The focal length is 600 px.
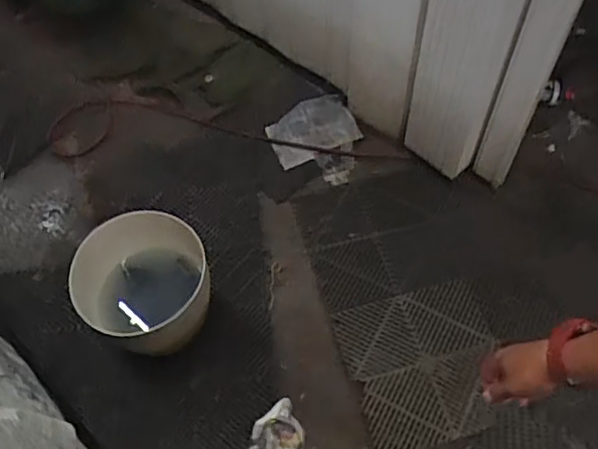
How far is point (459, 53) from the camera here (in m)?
1.404

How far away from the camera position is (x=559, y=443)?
138.1 cm

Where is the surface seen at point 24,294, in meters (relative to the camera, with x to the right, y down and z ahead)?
(-0.757, 0.193, 1.648)

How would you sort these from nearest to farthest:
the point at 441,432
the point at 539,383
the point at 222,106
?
the point at 539,383, the point at 441,432, the point at 222,106

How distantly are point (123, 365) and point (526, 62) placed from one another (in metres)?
1.258

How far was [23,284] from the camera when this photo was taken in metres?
1.683

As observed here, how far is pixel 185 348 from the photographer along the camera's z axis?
5.272 ft

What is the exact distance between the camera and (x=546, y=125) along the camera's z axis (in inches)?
73.21

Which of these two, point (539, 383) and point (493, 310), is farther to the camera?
point (493, 310)

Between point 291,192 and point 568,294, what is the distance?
33.62 inches

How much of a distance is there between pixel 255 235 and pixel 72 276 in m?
0.541

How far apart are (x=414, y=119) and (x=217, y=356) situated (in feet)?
2.765

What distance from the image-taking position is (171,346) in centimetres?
152.6

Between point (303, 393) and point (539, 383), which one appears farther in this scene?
point (303, 393)

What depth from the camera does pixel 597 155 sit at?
5.996ft

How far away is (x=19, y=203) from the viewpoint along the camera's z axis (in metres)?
1.770

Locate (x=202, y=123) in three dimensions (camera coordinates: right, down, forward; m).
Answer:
(-0.306, -0.322, 1.900)

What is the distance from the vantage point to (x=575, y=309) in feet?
5.506

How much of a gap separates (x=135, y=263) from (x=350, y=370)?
2.030 ft

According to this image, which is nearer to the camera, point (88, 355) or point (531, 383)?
point (531, 383)

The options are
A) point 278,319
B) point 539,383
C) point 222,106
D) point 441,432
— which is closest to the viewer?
point 539,383

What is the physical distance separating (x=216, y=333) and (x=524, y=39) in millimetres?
1052

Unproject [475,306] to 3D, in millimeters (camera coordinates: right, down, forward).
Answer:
(487, 226, 1646)
